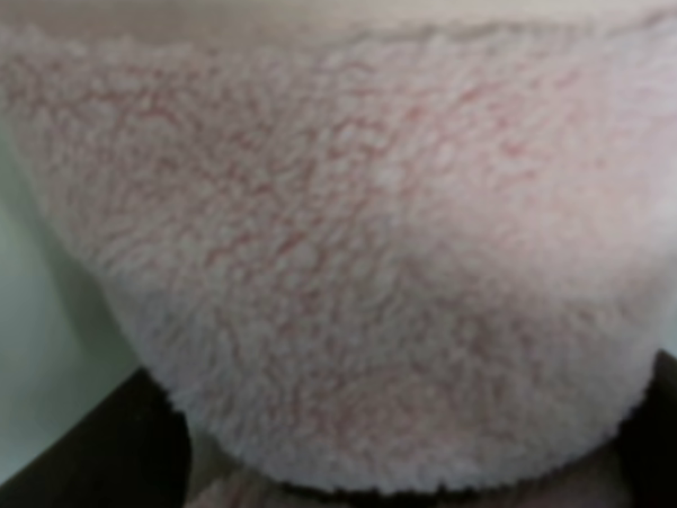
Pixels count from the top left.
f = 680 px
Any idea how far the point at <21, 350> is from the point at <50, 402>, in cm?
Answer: It's about 1.1 centimetres.
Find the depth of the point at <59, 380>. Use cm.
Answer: 12.2 centimetres or so.
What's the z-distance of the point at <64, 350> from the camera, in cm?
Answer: About 12.1 centimetres.
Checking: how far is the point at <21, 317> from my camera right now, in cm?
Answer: About 11.7 centimetres from the camera.
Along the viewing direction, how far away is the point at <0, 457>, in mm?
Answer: The depth is 118 millimetres.
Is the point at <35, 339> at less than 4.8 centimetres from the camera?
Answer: No
